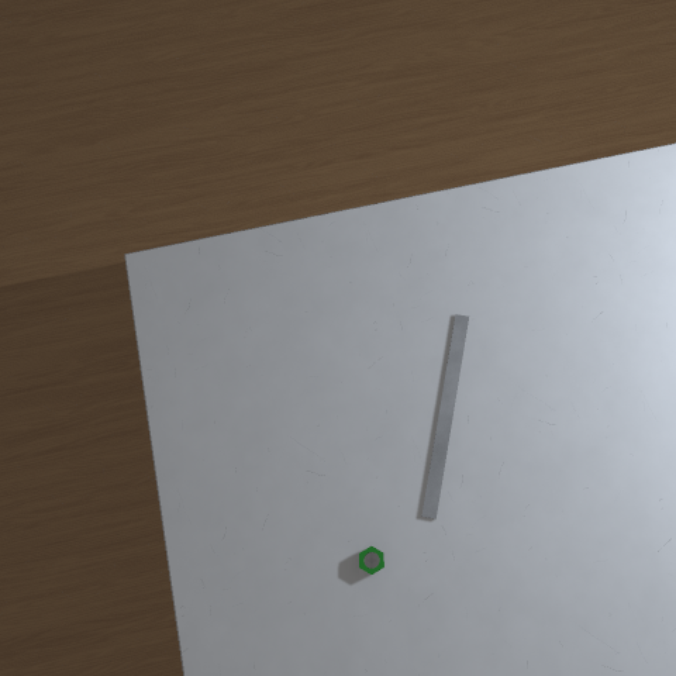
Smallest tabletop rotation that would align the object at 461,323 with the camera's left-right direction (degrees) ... 79°
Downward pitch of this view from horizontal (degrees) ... 74°
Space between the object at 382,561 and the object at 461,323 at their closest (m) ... 0.055 meters
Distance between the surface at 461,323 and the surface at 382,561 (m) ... 0.276 meters
